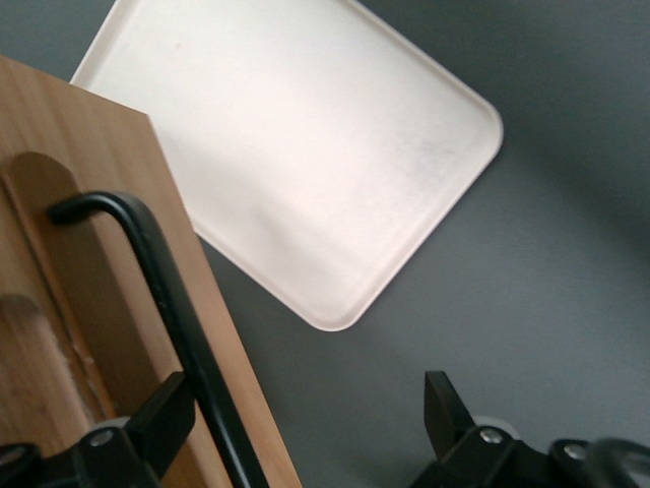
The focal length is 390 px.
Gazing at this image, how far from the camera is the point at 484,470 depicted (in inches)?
3.22

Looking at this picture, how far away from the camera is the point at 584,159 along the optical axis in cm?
36.1

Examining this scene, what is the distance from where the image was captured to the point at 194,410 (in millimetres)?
140

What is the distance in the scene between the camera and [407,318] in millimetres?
401

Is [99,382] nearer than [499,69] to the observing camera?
Yes

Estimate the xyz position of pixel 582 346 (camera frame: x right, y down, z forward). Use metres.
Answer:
(0.249, 0.100, 0.381)

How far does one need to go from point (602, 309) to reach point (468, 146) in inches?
8.03

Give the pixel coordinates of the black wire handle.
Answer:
[173,305]

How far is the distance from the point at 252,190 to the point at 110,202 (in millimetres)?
265

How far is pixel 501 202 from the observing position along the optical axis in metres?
0.375

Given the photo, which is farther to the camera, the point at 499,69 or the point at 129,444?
the point at 499,69

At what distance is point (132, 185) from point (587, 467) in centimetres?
21.3

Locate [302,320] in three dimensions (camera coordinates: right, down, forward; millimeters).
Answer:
(-29, 81, 416)

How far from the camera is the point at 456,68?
366 mm

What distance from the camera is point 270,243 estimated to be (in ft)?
1.341

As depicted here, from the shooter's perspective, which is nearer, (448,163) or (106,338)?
(106,338)

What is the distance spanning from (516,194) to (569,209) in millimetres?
51

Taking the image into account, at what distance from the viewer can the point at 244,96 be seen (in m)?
0.393
